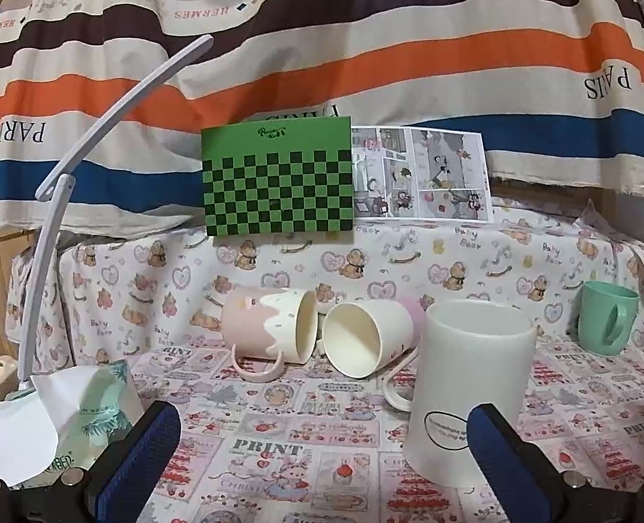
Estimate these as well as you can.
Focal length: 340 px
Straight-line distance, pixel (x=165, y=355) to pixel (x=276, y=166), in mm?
268 mm

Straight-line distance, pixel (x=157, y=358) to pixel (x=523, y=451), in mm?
409 mm

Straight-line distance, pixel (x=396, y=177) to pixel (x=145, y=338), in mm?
445 mm

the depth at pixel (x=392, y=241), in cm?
40.5 cm

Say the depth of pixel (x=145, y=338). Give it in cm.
44.7 cm

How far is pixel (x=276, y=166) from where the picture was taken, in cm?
37.1 cm

